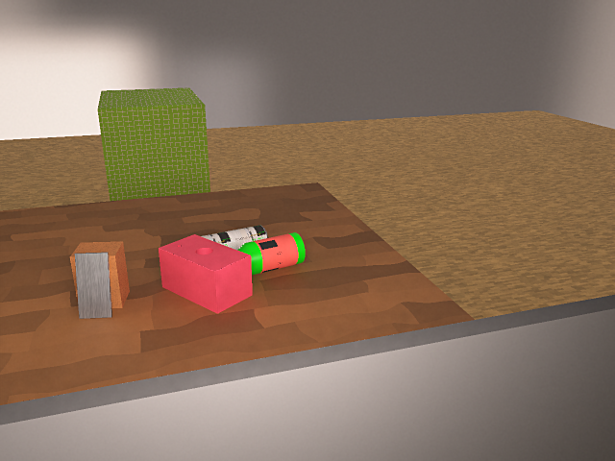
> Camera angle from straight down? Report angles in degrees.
About 68°
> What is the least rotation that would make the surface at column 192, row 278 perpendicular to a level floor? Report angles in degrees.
About 0°
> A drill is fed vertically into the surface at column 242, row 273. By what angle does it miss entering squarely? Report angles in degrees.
About 90°
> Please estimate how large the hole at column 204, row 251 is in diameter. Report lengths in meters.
About 0.030 m
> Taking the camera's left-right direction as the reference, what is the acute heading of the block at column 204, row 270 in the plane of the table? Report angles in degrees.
About 39°
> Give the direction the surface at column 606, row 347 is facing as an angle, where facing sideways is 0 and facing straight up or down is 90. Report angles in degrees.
About 0°
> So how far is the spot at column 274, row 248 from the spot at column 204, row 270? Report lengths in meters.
About 0.168 m
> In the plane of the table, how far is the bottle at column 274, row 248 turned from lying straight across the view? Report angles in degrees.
About 30°
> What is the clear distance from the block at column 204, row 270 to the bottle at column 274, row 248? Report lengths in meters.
About 0.007 m
